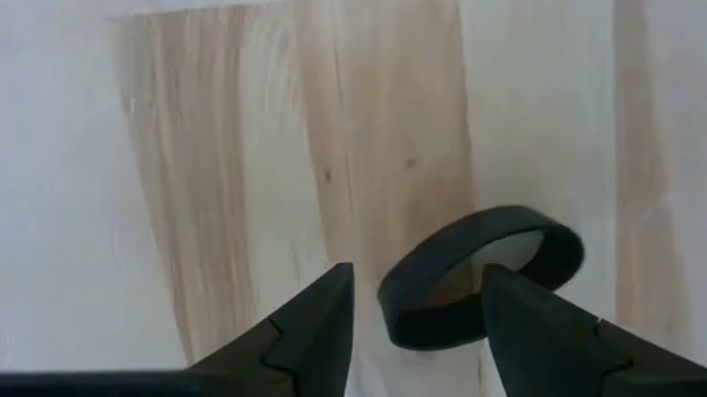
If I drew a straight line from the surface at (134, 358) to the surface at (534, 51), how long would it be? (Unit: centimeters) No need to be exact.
13
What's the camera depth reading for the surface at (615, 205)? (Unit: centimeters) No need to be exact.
12
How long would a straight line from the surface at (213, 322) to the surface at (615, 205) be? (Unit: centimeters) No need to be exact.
12
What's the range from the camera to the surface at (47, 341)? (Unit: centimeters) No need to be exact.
12
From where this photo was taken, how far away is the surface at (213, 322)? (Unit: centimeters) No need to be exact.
12
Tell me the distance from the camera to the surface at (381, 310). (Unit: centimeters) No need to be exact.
12
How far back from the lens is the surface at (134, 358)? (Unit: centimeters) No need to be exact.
12
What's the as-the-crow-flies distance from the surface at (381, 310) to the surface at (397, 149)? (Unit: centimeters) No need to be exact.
5
